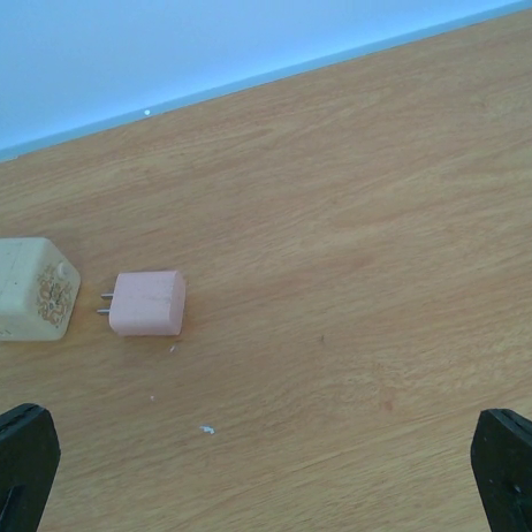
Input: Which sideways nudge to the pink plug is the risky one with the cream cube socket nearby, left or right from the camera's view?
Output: left
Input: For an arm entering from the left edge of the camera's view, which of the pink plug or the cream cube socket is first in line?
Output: the cream cube socket
